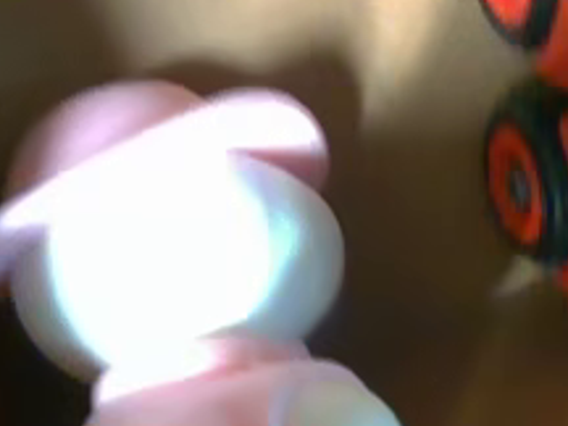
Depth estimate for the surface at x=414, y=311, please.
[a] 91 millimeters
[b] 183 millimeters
[b]
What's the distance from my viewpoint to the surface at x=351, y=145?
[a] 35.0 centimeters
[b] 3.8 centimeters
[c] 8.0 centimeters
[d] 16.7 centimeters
[d]
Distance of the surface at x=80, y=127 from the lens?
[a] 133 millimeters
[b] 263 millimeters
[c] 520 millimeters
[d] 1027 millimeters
[a]
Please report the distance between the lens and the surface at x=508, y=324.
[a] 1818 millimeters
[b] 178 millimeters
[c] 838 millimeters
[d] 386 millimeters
[b]
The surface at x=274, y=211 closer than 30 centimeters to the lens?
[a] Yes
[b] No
[a]
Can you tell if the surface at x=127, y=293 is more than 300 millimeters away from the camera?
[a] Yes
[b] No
[b]
